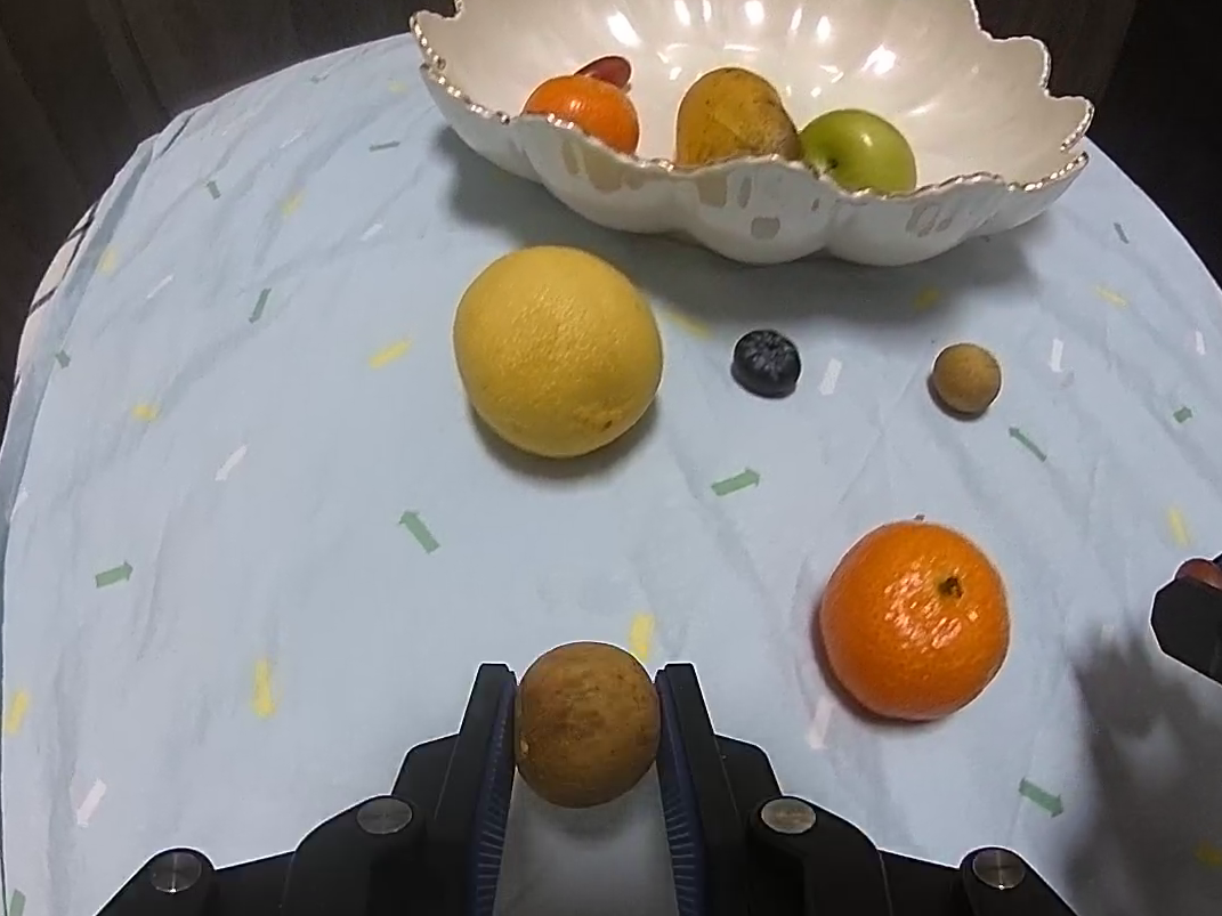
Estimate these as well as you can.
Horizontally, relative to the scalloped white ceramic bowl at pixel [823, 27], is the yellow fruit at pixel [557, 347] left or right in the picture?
left

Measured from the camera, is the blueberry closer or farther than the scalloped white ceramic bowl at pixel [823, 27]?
closer

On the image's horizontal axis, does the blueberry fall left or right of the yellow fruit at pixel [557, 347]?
right

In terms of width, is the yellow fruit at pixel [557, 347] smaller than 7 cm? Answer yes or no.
yes

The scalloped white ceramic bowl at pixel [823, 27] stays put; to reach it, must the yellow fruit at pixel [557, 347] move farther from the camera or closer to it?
farther

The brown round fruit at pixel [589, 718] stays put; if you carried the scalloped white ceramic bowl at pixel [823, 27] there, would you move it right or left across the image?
left

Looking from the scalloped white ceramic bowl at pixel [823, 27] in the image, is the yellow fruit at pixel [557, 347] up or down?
down

